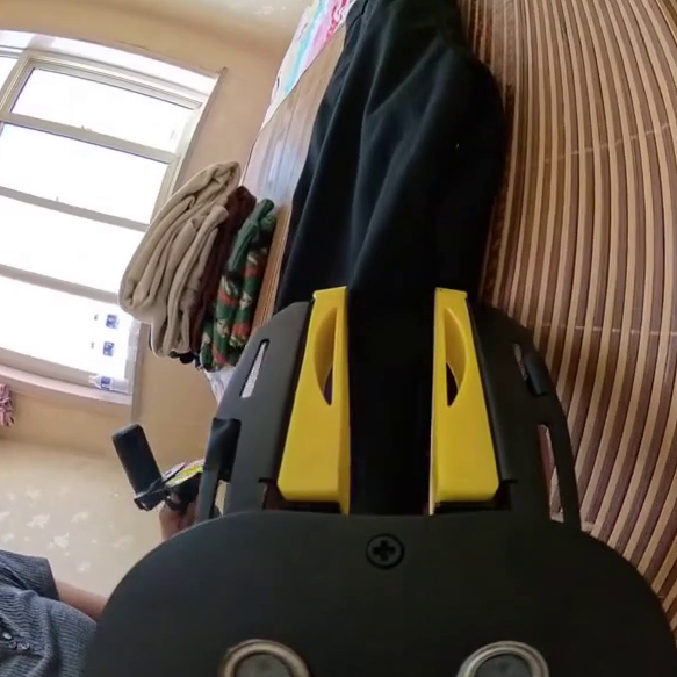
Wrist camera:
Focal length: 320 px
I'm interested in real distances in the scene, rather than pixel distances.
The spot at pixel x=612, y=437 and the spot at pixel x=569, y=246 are 0.079 meters apart.
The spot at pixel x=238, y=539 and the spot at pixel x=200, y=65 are 1.964 meters apart.
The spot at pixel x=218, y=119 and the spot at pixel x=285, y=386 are 1.767 meters apart.
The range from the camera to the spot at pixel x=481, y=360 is 0.085 meters.
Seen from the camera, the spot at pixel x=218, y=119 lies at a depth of 1.348 meters.
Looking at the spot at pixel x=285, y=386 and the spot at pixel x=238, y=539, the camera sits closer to the spot at pixel x=238, y=539.
